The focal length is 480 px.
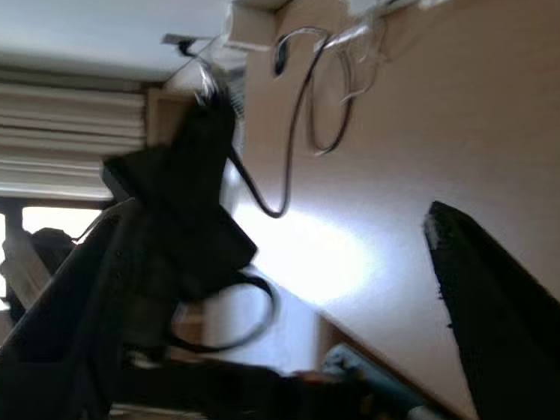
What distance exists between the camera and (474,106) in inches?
19.89

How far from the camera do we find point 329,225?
0.803 meters

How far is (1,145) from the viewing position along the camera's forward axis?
7.545ft

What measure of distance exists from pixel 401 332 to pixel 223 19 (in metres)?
0.887

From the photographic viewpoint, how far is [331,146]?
796 mm

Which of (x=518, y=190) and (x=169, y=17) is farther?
(x=169, y=17)

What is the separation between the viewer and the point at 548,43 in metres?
0.427

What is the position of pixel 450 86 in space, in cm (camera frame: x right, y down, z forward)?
(18.1, -13.1, 53.7)

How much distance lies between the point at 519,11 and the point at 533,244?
20.9cm

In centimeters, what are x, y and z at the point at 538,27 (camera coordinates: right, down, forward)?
(22.0, -15.6, 43.7)

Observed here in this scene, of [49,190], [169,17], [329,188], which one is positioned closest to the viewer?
[329,188]

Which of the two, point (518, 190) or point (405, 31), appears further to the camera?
point (405, 31)

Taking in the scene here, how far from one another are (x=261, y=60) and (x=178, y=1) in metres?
0.231

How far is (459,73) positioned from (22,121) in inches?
89.70

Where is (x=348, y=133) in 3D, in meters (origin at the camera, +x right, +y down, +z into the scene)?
(0.101, -0.116, 0.752)

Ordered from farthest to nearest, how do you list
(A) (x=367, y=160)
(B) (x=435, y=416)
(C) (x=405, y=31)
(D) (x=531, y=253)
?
(A) (x=367, y=160)
(C) (x=405, y=31)
(B) (x=435, y=416)
(D) (x=531, y=253)

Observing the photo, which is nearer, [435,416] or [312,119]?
[435,416]

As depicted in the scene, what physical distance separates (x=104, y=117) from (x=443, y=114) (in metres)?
2.143

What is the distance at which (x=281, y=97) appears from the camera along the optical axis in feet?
3.380

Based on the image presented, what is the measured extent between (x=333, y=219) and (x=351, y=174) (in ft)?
0.295

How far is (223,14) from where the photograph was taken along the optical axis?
1141 mm

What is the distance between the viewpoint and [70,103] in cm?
231.4

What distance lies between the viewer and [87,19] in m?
1.207
